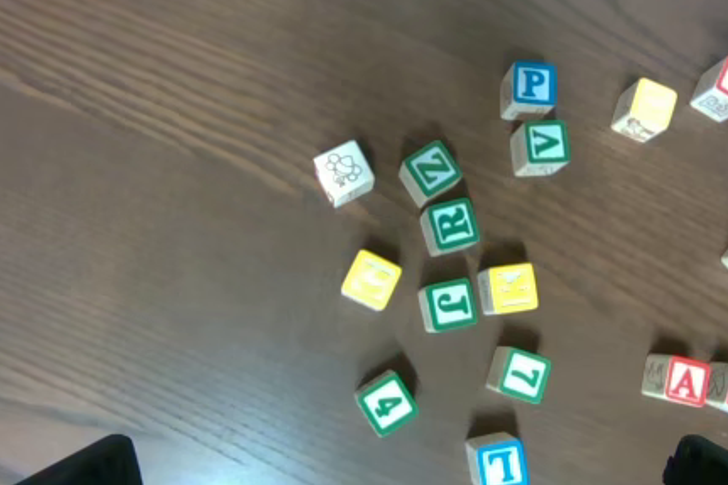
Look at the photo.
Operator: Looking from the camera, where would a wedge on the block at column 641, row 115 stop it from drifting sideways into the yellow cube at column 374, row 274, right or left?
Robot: left
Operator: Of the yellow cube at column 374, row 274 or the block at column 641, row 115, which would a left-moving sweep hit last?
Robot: the yellow cube
